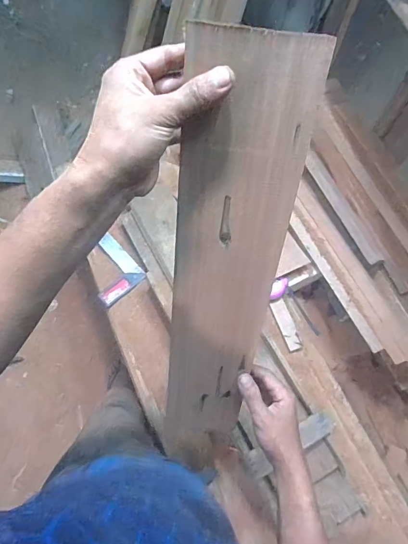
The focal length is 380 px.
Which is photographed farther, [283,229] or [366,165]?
[366,165]

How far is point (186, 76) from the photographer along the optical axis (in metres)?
0.294

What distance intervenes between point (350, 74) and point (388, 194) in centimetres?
83.8

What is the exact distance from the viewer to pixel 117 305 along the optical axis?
921mm

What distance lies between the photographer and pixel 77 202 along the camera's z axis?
29.1 cm

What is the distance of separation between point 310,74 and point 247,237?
153 millimetres

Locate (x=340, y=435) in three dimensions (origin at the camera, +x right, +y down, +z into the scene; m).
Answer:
(0.294, 0.354, 0.822)

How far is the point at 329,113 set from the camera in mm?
1067

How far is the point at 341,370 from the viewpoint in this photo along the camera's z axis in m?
1.043

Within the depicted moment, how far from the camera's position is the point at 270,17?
165.8 cm

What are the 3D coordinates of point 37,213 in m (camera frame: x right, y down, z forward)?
(-0.131, -0.046, 0.300)

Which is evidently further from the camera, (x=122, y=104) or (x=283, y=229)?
(x=283, y=229)

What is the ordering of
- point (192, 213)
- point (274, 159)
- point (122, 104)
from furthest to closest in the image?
point (192, 213)
point (274, 159)
point (122, 104)

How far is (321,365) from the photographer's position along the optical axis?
2.919ft

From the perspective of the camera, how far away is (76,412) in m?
1.433

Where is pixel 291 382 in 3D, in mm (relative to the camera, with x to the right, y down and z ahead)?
(178, 224, 775)

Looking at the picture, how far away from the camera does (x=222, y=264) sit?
1.336 ft

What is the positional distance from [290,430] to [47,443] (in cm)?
118.6

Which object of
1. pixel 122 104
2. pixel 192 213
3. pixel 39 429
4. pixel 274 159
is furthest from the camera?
pixel 39 429

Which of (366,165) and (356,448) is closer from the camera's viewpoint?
(356,448)

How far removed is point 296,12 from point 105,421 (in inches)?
67.48

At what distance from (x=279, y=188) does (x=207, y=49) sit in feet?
0.422

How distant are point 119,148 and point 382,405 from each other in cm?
104.1
